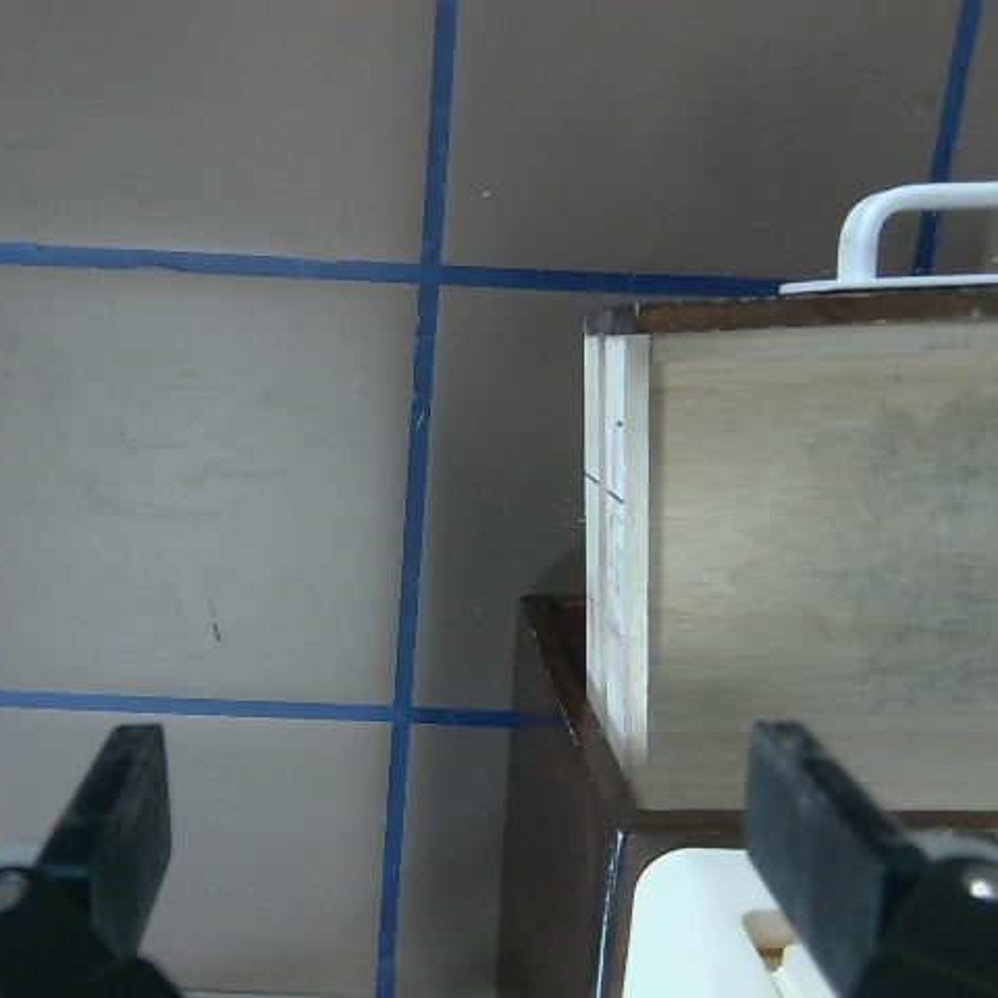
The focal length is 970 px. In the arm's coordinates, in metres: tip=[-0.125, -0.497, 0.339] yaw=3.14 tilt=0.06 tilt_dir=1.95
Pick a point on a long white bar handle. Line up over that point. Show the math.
Long white bar handle: pixel (857, 248)
Spot straight below the gripper: (409, 400)
Offset right in the picture ≈ 0.147 m
Offset up in the picture ≈ 0.072 m
Picture right, in the arm's axes = (cos(yaw), sin(yaw)) = (cos(3.14), sin(3.14)) = (-1.000, 0.002)
Picture up, in the arm's axes = (-sin(yaw), cos(yaw)) = (-0.002, -1.000)
Move = offset right · picture right + offset up · picture up = 0.147 · (-1.000, 0.002) + 0.072 · (-0.002, -1.000) = (-0.147, -0.072) m
Target = tip + move = (-0.125, -0.497) + (-0.147, -0.072) = (-0.272, -0.569) m
Distance to move = √((-0.147)² + (-0.072)²) = 0.164 m
Already lined up (within 0.02 m)? 0.164 ≥ 0.02, so no
